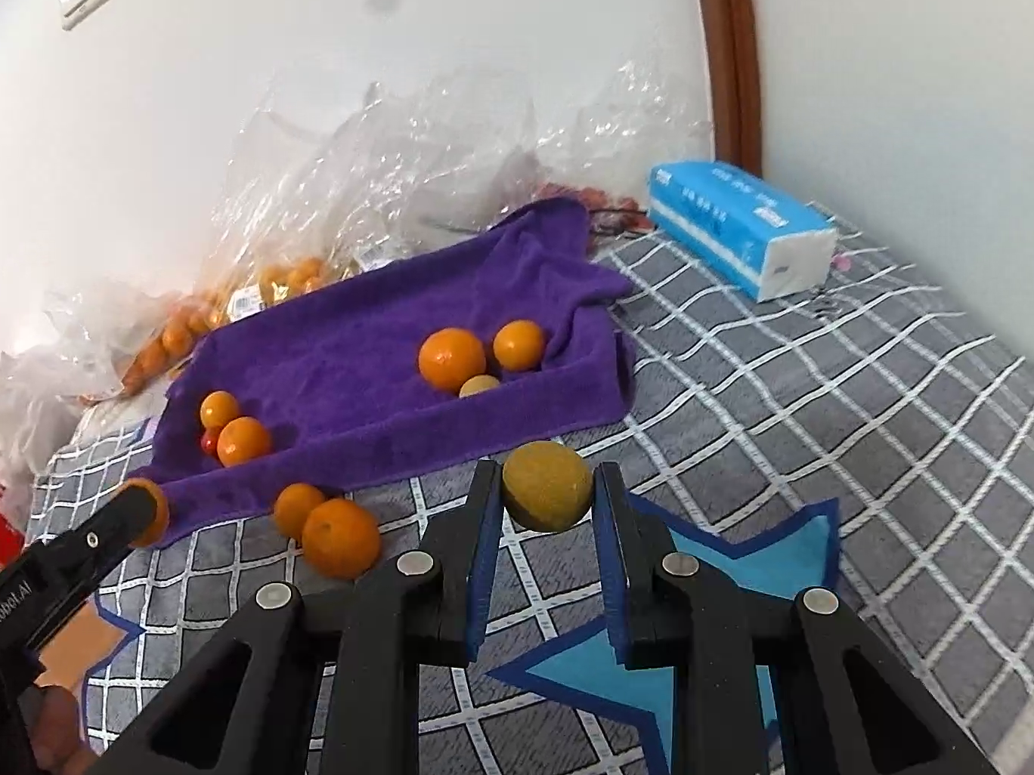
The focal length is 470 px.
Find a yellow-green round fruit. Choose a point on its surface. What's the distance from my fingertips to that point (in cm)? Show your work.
Where the fingertips would meet: pixel (551, 485), depth ≈ 12.9 cm
Yellow-green round fruit: pixel (545, 478), depth ≈ 10.8 cm
Forward = object depth − fingertip depth = 10.8 − 12.9 = -2.1 cm
Right of the fingertips ≈ -0.2 cm
Down from the fingertips ≈ -0.8 cm
Straight-line distance = √(forward² + right² + down²) = √((-2.1)² + (-0.2)² + (-0.8)²) = 2.3 cm
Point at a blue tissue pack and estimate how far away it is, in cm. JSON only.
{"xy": [763, 239], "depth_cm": 28.7}
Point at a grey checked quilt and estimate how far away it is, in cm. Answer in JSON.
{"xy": [750, 434], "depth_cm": 22.6}
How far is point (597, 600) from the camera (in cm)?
18.2
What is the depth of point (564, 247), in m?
0.411
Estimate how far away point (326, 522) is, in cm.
20.0
